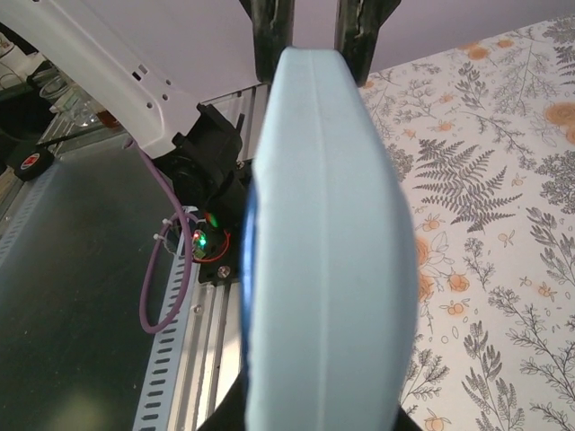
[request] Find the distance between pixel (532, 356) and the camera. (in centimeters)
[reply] About 29.4 centimeters
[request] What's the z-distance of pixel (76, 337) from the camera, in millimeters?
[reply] About 483 millimeters
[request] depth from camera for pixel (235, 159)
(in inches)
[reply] About 16.9 inches
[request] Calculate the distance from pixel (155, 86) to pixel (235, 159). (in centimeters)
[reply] About 10.9 centimeters
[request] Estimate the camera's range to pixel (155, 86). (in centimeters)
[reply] About 36.3 centimeters
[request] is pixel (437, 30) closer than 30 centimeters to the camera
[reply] No
